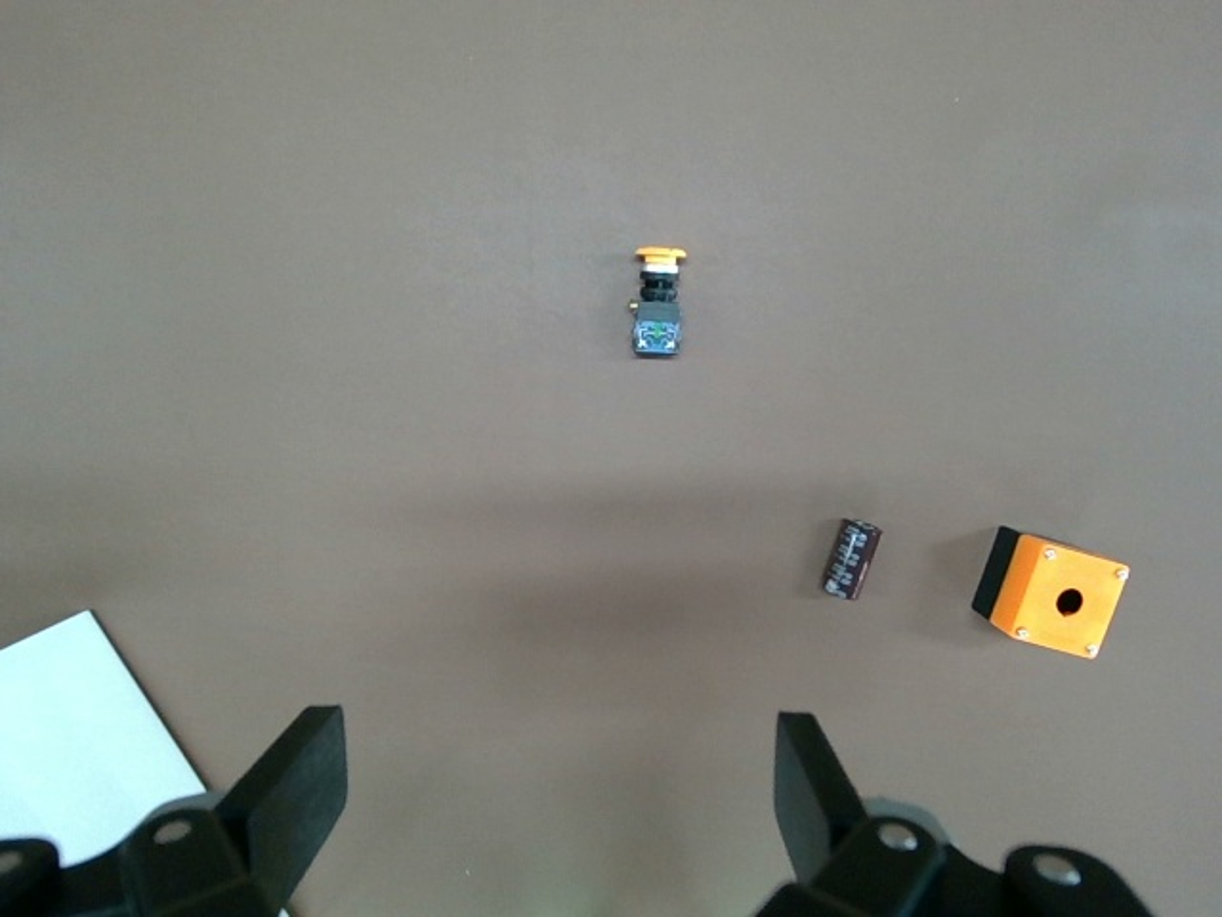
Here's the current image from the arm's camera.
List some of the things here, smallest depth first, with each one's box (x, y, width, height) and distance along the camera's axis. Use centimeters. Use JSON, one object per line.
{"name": "white sheet", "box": [0, 611, 204, 254], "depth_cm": 55.1}
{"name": "yellow push button switch", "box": [972, 527, 156, 132], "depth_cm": 57.0}
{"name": "black cylindrical capacitor", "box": [825, 520, 57, 80], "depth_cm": 58.7}

